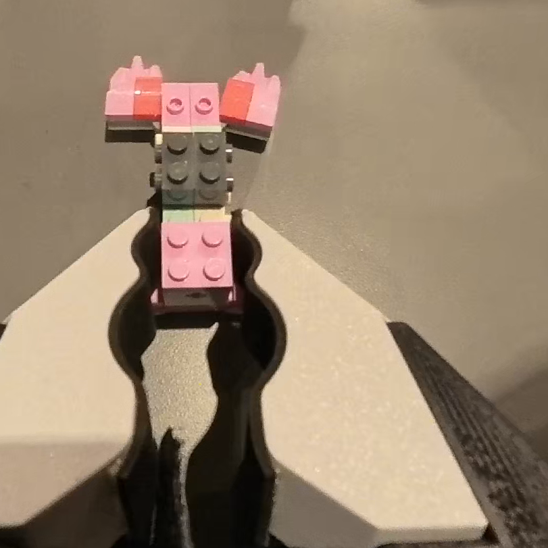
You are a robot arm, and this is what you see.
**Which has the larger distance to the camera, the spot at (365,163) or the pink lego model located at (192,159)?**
The spot at (365,163) is the more distant one.

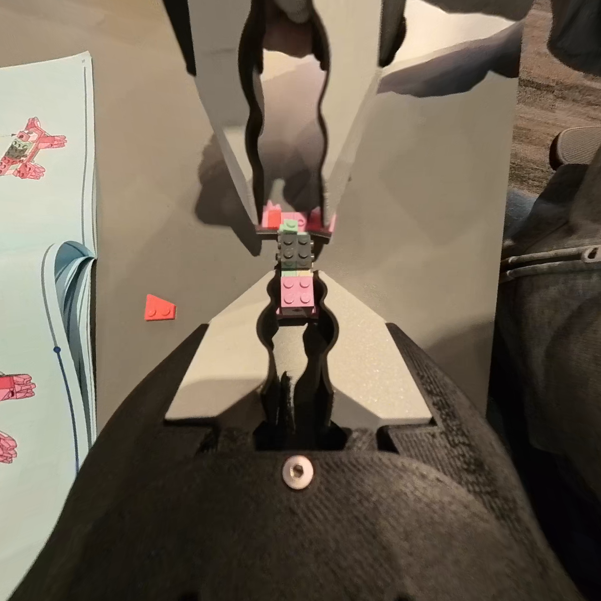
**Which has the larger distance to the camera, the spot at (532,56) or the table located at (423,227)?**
The spot at (532,56) is the more distant one.

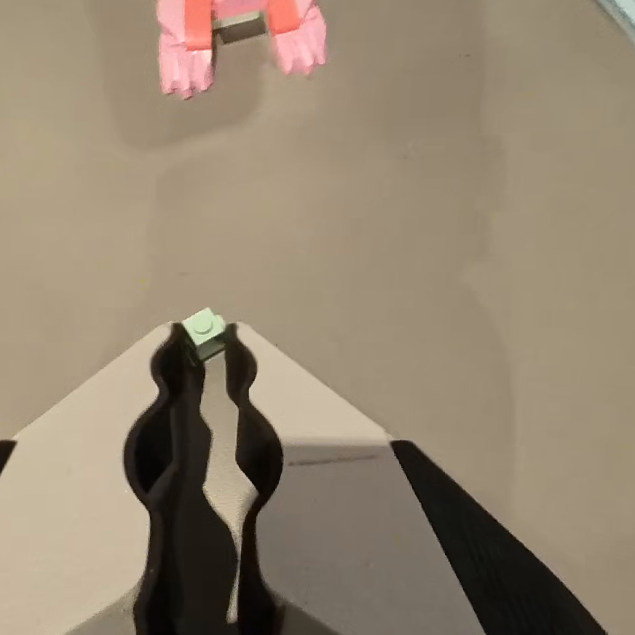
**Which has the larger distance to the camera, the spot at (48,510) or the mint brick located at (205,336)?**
The mint brick located at (205,336) is the more distant one.

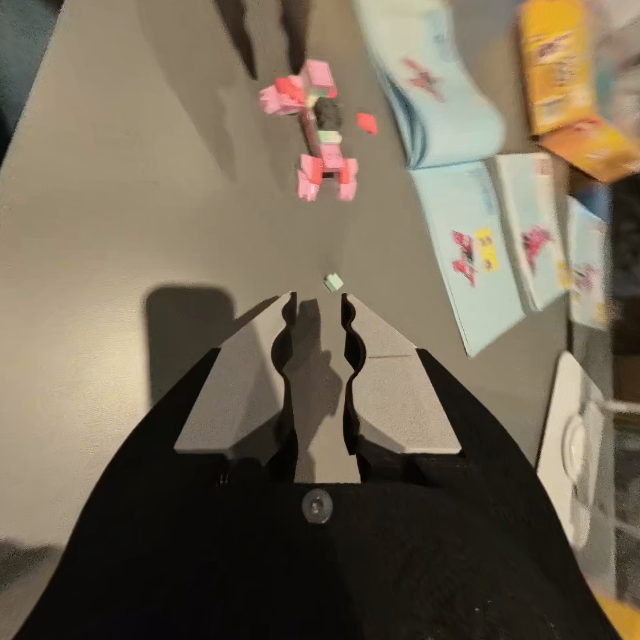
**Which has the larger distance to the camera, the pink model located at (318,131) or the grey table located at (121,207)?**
The pink model is the more distant one.

